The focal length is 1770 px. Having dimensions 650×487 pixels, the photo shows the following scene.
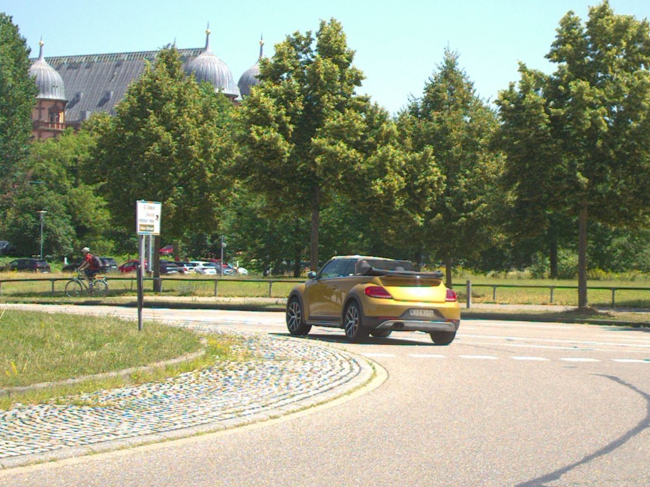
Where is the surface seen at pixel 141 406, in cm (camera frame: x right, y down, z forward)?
(-153, 136, 1482)

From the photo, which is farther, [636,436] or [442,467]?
[636,436]

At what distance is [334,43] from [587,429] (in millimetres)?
43718

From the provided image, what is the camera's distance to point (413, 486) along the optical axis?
36.4 feet

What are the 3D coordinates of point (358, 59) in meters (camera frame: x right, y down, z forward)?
(1.10, -5.95, 57.86)

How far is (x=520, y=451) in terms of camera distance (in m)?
13.1

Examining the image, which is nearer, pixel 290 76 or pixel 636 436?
pixel 636 436

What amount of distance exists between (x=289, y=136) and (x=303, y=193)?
4878 millimetres

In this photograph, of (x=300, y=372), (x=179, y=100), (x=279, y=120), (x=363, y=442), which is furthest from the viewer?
(x=179, y=100)

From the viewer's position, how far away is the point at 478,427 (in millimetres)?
15081

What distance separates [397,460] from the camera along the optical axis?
12.4 m

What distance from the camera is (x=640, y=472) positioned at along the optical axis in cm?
1209

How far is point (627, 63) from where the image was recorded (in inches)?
2000

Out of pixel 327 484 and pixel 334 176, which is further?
pixel 334 176

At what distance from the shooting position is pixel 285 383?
1773 centimetres

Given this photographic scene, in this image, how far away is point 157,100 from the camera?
6849 cm

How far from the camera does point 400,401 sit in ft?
55.3

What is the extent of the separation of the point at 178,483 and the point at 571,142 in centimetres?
4010

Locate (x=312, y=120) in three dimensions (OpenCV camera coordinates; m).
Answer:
(-0.39, -3.95, 57.46)

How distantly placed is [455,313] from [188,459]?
16.5m

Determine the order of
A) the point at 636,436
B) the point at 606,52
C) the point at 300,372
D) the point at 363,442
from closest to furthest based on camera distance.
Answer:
the point at 363,442 < the point at 636,436 < the point at 300,372 < the point at 606,52

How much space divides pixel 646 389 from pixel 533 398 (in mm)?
2374

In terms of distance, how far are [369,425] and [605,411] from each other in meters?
3.00
